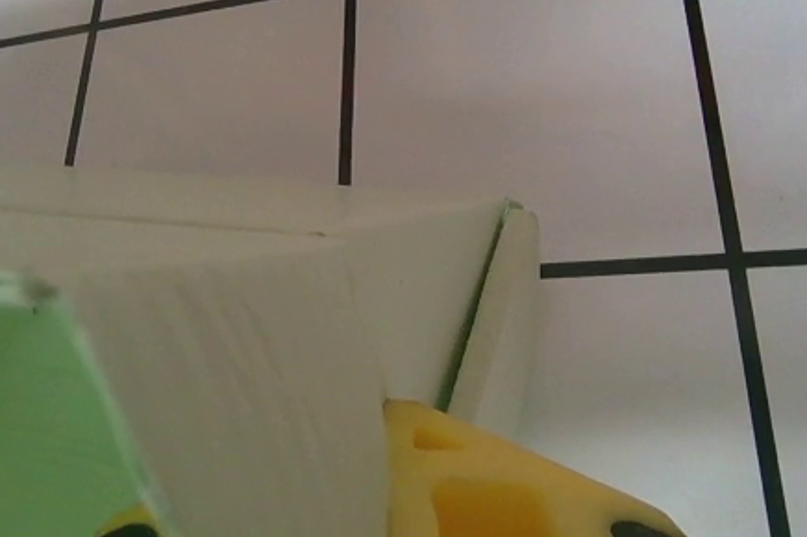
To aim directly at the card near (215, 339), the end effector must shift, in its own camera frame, up.
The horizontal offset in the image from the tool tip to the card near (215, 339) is 0.014 meters to the left.
